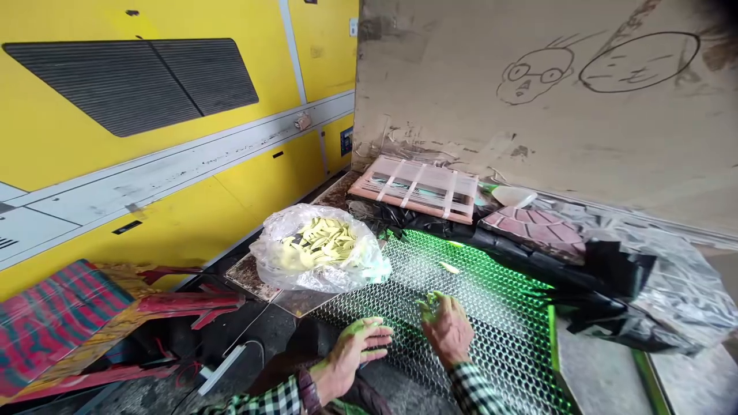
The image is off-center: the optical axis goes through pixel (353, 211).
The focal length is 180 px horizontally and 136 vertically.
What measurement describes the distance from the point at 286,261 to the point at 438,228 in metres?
0.377

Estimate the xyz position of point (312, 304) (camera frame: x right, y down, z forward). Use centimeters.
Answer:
(-9.4, 28.3, 41.7)

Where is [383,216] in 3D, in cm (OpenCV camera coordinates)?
(7.7, 1.9, 46.6)

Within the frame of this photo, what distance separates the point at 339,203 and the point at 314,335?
746 mm

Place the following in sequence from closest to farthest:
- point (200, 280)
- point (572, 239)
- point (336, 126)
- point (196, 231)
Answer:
point (572, 239)
point (196, 231)
point (200, 280)
point (336, 126)

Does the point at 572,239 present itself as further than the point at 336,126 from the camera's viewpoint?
No

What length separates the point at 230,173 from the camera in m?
0.921

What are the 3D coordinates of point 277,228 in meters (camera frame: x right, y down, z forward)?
(-0.199, 0.058, 0.477)

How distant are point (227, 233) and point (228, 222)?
0.319 feet

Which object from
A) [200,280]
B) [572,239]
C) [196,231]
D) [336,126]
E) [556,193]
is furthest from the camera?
[336,126]

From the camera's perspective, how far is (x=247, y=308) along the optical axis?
116.2cm

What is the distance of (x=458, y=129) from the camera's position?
1.484 ft

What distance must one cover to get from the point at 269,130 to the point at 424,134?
2.746ft

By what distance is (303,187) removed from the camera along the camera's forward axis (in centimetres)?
150.0

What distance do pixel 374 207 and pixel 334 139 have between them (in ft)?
4.227

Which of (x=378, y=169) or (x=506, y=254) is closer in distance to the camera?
(x=506, y=254)

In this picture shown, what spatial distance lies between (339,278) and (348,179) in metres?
0.493

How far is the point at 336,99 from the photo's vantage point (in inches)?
47.46

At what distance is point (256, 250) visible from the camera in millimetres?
430

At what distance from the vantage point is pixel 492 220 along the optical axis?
40.9cm

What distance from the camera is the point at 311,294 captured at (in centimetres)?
43.1

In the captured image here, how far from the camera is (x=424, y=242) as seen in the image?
576 millimetres

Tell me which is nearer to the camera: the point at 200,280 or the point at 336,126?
the point at 200,280
